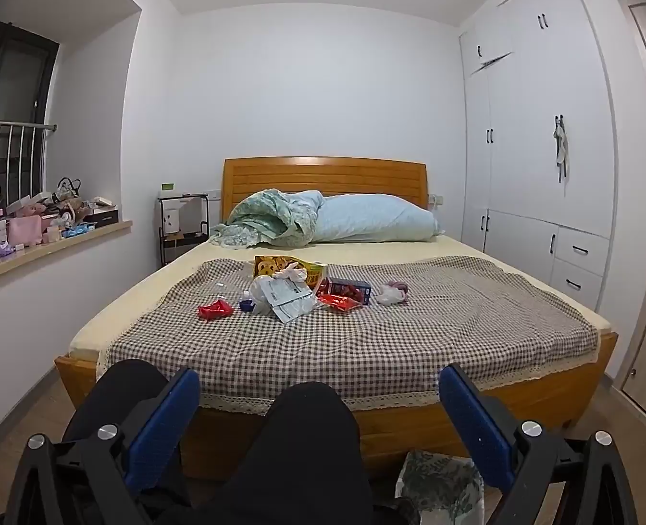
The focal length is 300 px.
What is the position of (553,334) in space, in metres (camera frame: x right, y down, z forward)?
(0.616, 0.177, 0.596)

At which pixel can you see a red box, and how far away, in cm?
(346,290), 81.9 cm

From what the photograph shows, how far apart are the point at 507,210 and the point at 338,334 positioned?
73.05 inches

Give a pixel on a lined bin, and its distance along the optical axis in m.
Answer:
(440,499), 0.529 m

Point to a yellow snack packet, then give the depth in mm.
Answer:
(274, 266), 782 mm

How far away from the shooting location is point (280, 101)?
216.8cm

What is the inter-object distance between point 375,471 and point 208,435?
422 millimetres

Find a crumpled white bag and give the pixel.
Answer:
(284, 297)

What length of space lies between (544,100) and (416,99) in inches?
47.61

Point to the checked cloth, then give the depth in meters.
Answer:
[418,331], 0.656 meters

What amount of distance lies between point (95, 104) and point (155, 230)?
1.14 metres

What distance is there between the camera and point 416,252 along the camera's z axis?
1519 millimetres

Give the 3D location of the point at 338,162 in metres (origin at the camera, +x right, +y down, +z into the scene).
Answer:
(0.121, -0.804, 2.283)

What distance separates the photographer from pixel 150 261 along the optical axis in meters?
2.01

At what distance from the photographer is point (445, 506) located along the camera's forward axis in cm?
50.4

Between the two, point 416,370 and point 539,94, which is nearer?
point 416,370

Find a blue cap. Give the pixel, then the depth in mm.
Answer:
(246, 306), 735 mm

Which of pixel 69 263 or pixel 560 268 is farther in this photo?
pixel 560 268

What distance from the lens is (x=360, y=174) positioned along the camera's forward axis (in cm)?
230.8

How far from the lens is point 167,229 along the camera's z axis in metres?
1.99

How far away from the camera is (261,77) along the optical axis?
2.10 m

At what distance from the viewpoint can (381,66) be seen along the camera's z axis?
214.7 cm
